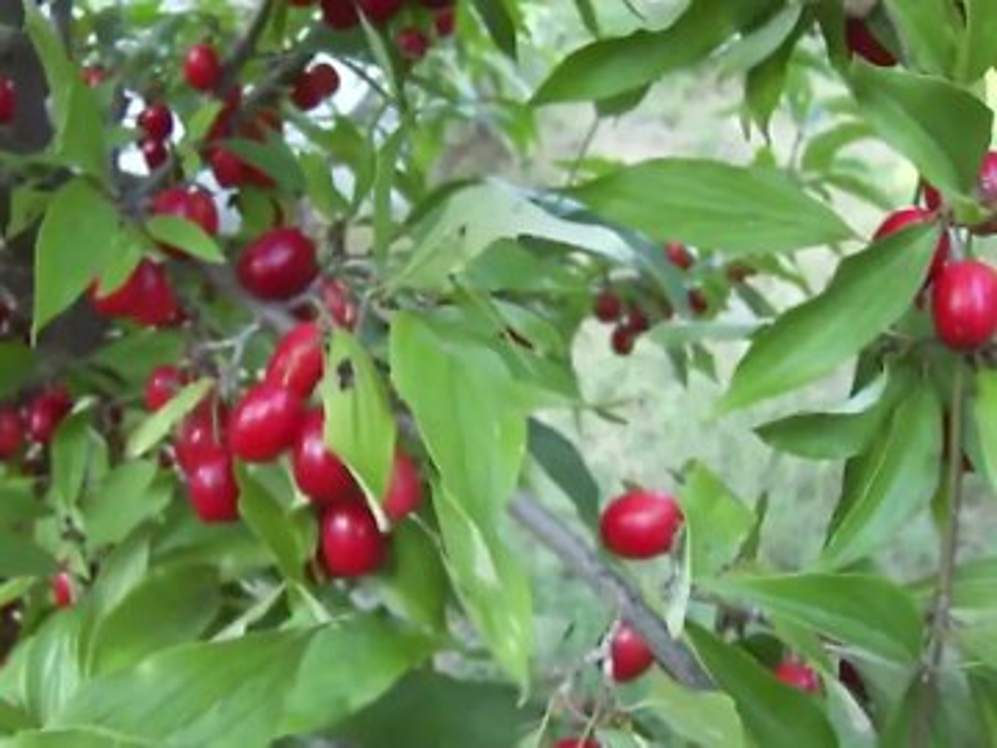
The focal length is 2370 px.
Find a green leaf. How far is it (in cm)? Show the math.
Position in the image: (713, 206)
Opposite edges: (577, 187), (851, 231)
Size in the image = sqrt((851 - 577)**2 + (231 - 187)**2) = 278 px
Physical size ~ 5.9 cm
Distance = focal length * physical size / size in the image = 2370 * 5.9 / 278 = 50.3 cm
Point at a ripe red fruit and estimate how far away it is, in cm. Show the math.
Position in the image: (319, 464)
Opposite edges: (303, 419), (333, 502)
Size in the image = sqrt((333 - 303)**2 + (502 - 419)**2) = 88 px
Physical size ~ 1.9 cm
Distance = focal length * physical size / size in the image = 2370 * 1.9 / 88 = 51.2 cm
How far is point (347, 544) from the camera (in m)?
0.521
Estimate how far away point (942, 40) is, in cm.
48.0
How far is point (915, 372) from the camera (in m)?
0.510
